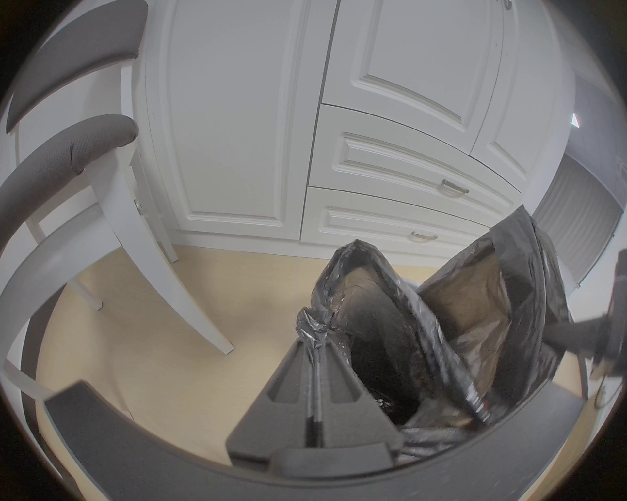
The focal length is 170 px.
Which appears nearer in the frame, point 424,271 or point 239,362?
point 239,362

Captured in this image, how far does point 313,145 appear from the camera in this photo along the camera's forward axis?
324mm

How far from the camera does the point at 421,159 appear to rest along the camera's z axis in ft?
1.07

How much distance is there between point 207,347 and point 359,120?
0.60m

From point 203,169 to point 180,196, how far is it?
0.12 m

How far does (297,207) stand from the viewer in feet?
1.42

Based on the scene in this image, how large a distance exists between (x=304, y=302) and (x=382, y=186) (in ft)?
1.22

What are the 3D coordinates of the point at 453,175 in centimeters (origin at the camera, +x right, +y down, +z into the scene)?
(37.4, -19.9, 34.6)

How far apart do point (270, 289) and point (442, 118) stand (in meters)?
0.62

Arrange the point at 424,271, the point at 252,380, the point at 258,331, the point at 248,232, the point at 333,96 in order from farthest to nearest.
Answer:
the point at 424,271 → the point at 248,232 → the point at 258,331 → the point at 252,380 → the point at 333,96

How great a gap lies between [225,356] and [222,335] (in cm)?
10.2

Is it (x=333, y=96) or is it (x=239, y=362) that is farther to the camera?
(x=239, y=362)

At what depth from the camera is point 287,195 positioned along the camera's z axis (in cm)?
40.6

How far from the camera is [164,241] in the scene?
41.7cm

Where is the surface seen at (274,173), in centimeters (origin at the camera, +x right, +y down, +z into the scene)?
(-8.9, -17.6, 36.3)

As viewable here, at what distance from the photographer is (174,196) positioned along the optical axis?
1.261 feet

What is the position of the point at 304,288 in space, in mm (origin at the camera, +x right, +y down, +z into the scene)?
(-25, 112, 496)

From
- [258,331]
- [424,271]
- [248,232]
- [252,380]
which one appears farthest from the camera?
[424,271]

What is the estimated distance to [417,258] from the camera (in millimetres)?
588

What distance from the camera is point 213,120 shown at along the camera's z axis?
26.7cm

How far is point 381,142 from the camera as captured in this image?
1.018ft

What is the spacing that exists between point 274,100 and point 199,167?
23.6 centimetres

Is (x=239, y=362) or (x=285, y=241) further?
(x=285, y=241)
